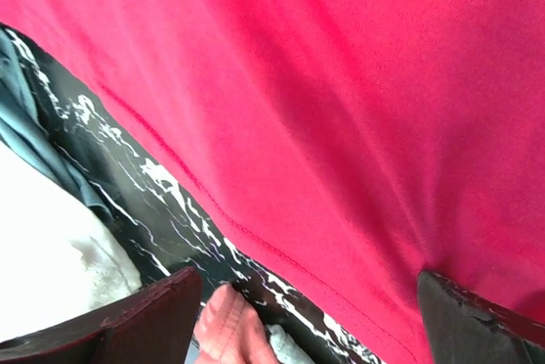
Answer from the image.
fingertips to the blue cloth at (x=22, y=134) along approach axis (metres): 0.18
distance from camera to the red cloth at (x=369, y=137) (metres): 0.13
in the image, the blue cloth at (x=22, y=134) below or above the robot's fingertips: above
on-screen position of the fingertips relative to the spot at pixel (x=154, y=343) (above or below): above
